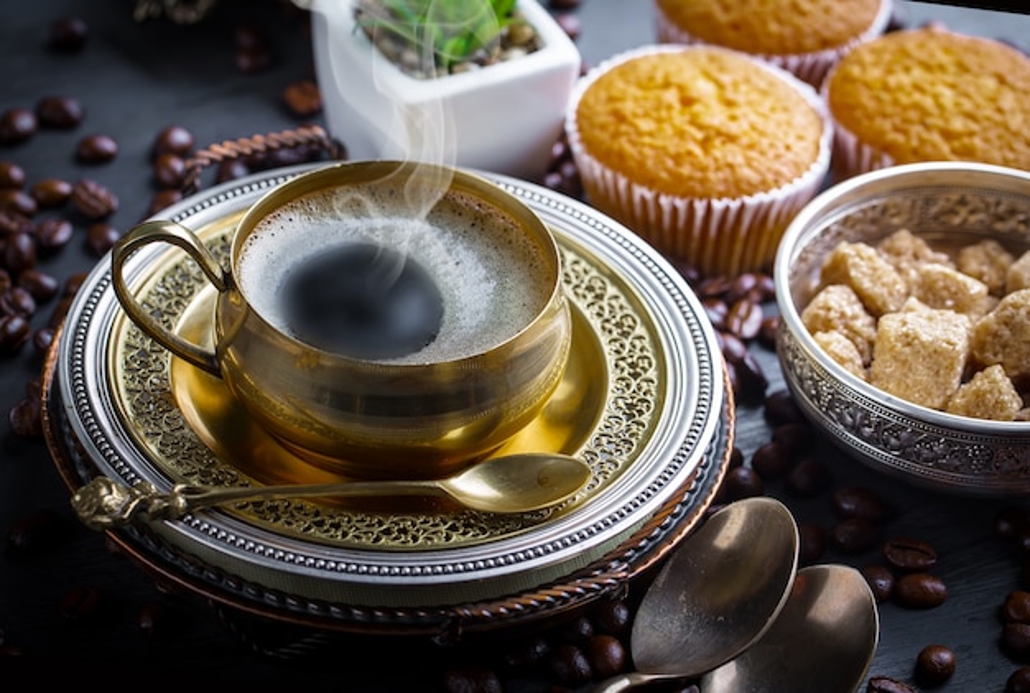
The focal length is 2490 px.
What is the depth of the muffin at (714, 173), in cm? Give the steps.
Edge pixels: (567, 141), (832, 141)
True size ~ 8.1 cm
Apparent size = 832 - 567 = 265 px
Distance = focal length * true size / apparent size = 2490 * 8.1 / 265 = 76.1 cm
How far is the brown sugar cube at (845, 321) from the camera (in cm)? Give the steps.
Edge pixels: (802, 311), (872, 351)
True size ~ 2.3 cm
Apparent size = sqrt((872 - 802)**2 + (351 - 311)**2) = 81 px
Distance = focal length * true size / apparent size = 2490 * 2.3 / 81 = 70.7 cm
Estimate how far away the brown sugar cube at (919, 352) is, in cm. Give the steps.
Edge pixels: (935, 309), (916, 404)
True size ~ 2.7 cm
Apparent size = sqrt((935 - 916)**2 + (404 - 309)**2) = 97 px
Distance = focal length * true size / apparent size = 2490 * 2.7 / 97 = 69.3 cm
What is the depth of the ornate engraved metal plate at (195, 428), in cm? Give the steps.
Edge pixels: (54, 377), (723, 394)
True size ~ 17.3 cm
Apparent size = sqrt((723 - 54)**2 + (394 - 377)**2) = 669 px
Distance = focal length * true size / apparent size = 2490 * 17.3 / 669 = 64.4 cm
